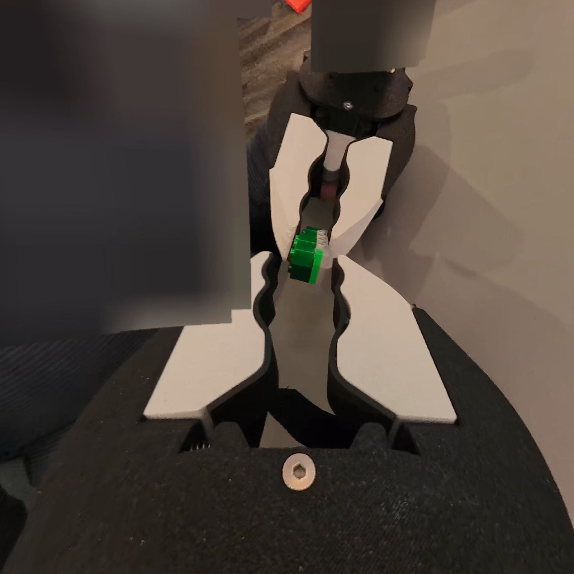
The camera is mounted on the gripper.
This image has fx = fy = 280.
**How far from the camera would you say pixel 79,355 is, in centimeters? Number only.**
19.8

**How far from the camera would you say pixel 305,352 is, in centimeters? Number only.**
24.0

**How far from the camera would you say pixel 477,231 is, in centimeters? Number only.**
18.9

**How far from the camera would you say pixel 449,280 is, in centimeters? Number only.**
19.0

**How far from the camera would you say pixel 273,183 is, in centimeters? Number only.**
16.7

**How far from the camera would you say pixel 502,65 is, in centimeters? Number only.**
21.3

